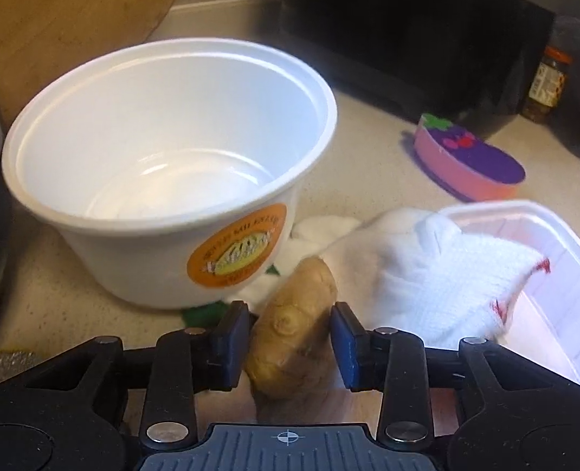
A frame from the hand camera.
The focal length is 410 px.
depth separation the spot at pixel <72, 157> to the spot at pixel <175, 131> - 43 millimetres
point-to-point distance the spot at pixel <280, 79>–the white bowl @ <172, 162> - 88 millimetres
viewer distance to the white bowl @ <172, 162> - 237 millimetres
the spot at pixel <280, 79> z distance from camera - 191 millimetres
direct distance the spot at pixel <566, 116>–the spot at pixel <45, 233> - 665 millimetres
